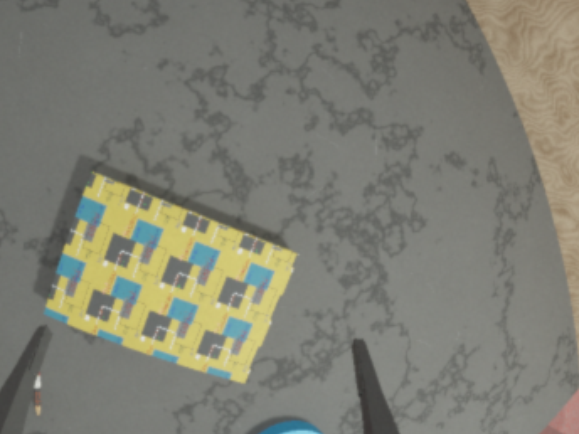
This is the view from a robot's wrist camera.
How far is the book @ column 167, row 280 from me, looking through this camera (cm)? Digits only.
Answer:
38.4
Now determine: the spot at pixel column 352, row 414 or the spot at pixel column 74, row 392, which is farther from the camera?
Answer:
spot at pixel column 352, row 414
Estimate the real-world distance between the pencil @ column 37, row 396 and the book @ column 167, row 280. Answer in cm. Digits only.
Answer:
21.7
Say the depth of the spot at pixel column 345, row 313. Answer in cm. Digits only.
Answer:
47.6
